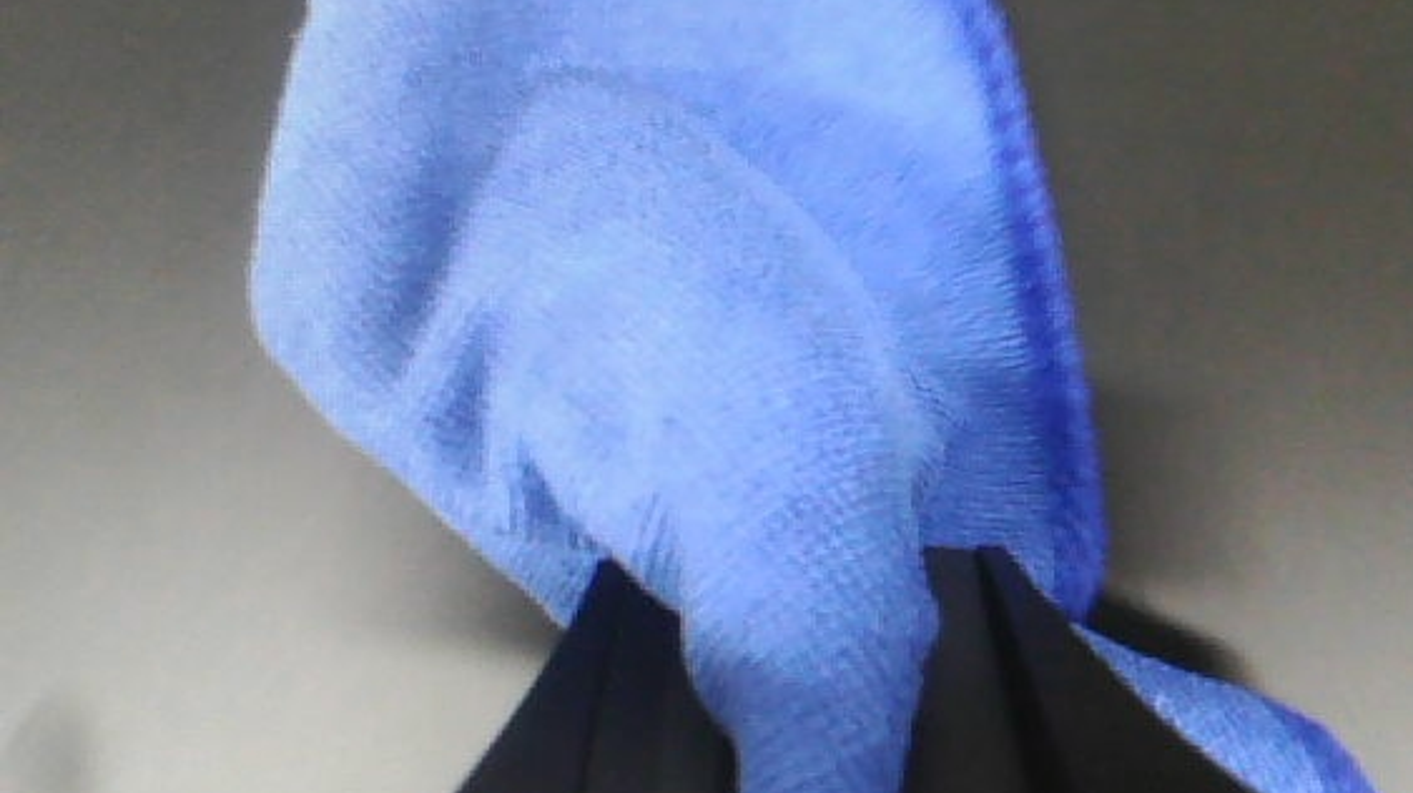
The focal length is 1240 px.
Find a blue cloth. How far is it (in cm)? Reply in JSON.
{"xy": [661, 237], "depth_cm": 11.7}
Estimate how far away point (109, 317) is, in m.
0.166
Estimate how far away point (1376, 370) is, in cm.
16.5
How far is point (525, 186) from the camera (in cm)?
12.3
